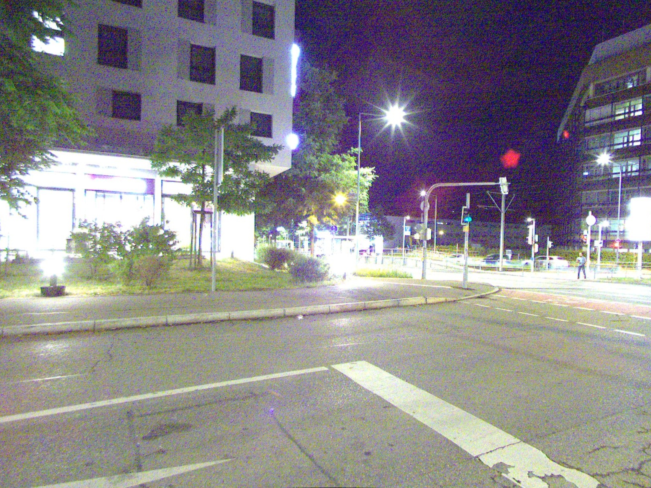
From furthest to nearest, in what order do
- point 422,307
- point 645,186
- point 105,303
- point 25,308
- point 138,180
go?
point 645,186 → point 138,180 → point 422,307 → point 105,303 → point 25,308

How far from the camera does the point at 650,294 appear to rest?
13.7m

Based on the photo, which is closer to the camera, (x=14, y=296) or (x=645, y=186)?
(x=14, y=296)

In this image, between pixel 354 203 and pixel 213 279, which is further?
pixel 354 203

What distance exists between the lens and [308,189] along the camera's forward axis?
33056 mm

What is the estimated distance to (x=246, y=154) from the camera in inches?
581

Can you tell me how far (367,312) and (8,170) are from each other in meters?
9.88

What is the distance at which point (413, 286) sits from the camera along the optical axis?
12.8m

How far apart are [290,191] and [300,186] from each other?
190 inches

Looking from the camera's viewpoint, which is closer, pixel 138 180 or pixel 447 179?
pixel 138 180

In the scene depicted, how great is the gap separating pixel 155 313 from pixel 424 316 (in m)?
5.04

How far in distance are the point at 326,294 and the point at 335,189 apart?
20.8 metres

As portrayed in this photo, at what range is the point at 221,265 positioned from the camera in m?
15.4

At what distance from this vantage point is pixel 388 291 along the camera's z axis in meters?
10.7

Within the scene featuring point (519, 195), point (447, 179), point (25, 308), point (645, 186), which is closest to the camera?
point (25, 308)

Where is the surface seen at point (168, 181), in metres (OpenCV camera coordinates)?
(-7.82, -2.97, 20.19)

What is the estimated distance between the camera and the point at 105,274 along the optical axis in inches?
442

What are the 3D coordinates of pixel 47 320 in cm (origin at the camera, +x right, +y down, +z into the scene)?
(-415, 110, 611)

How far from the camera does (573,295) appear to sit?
12.5 meters

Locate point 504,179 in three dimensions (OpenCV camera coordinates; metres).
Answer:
(11.24, -3.90, 24.85)

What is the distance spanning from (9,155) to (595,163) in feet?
217

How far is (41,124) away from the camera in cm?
858

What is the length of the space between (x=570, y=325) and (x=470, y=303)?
9.06 feet
